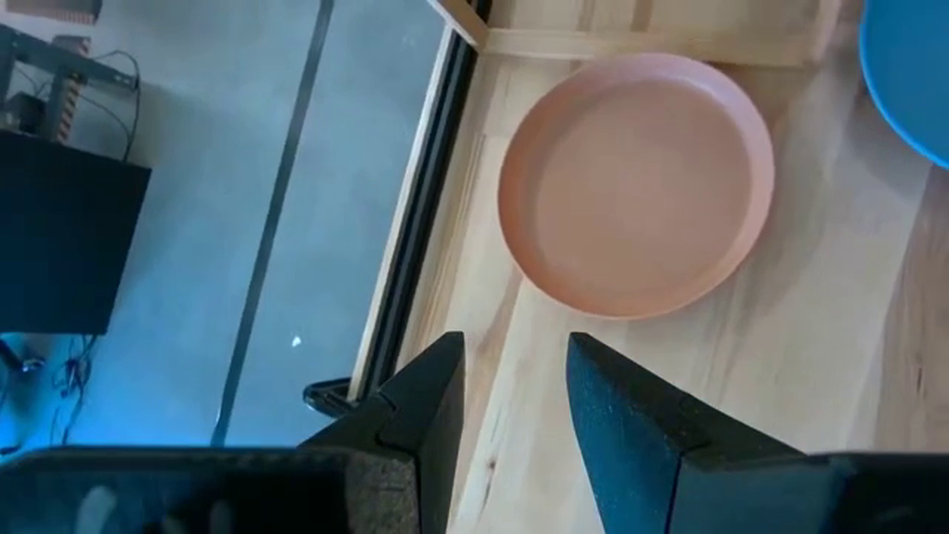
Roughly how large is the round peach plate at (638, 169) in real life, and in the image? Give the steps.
Real size ≈ 18.5 cm
Edge pixels: (500, 186), (773, 186)
Size in the image = 773 - 500 = 273 px
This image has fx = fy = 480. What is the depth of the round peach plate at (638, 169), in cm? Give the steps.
Distance from the camera = focal length × real size / size in the image = 480 × 18.5 / 273 = 32.5 cm
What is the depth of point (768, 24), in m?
0.31
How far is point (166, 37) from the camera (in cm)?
236.3
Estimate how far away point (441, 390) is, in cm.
7.5
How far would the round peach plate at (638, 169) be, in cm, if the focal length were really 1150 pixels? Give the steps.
Distance from the camera = focal length × real size / size in the image = 1150 × 18.5 / 273 = 77.9 cm
